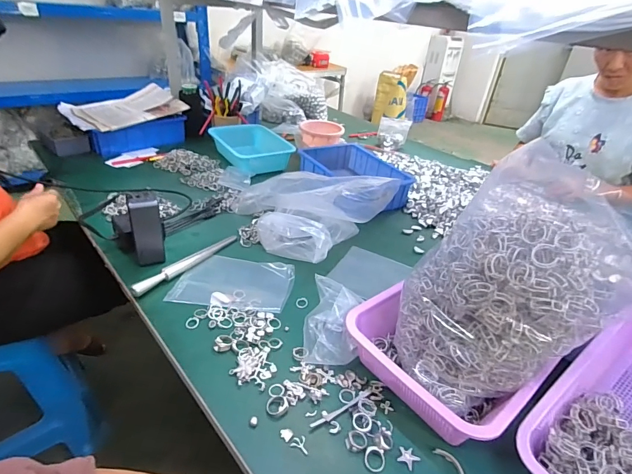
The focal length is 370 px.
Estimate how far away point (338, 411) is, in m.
0.476
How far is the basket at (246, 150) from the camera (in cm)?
111.7
